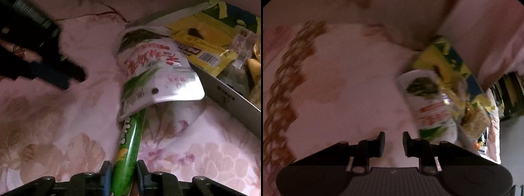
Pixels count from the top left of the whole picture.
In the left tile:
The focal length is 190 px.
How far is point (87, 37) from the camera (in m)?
0.312
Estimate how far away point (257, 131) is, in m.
0.160
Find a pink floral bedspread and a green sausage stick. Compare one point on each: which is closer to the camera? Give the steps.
Pink floral bedspread: at (40, 138), depth: about 19.7 cm
Green sausage stick: at (128, 161), depth: about 13.4 cm
Depths: 13.4 < 19.7
Closer: green sausage stick
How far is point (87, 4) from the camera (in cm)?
39.6
